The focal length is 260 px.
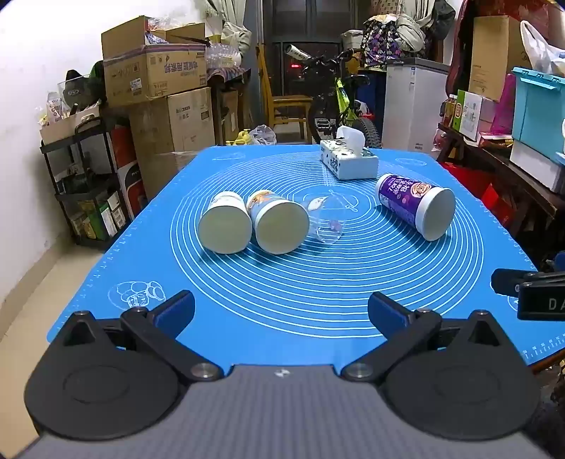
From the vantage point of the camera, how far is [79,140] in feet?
2.468

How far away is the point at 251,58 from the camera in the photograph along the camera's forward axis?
1.856 metres

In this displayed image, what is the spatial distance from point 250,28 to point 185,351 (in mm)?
2597

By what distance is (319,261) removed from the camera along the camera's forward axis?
1.047ft

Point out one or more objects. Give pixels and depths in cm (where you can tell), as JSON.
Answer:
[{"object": "wooden chair", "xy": [286, 106]}, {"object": "black shelf rack", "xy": [85, 184], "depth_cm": 90.1}, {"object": "desk", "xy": [148, 268], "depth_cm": 30.8}, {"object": "white wall", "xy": [32, 117]}, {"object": "bicycle", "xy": [339, 102]}, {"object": "white freezer", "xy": [413, 106], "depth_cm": 130.5}]

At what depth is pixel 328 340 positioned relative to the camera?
0.744 feet

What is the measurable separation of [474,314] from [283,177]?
487 mm

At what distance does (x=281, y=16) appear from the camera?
7.863ft

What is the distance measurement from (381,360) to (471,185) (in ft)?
4.044

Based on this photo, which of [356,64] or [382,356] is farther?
[356,64]

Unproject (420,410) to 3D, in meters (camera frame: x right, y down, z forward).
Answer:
(0.029, 0.039, 0.041)

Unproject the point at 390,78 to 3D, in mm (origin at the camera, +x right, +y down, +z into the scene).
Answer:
(800, -1144, 1620)

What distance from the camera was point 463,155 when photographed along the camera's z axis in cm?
113.1

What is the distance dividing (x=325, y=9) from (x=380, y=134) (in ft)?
6.261

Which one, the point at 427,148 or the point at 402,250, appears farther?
the point at 427,148

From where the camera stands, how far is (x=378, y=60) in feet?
5.603

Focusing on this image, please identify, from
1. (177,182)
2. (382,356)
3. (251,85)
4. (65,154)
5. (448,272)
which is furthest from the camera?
(251,85)

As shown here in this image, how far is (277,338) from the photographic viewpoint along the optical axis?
231mm
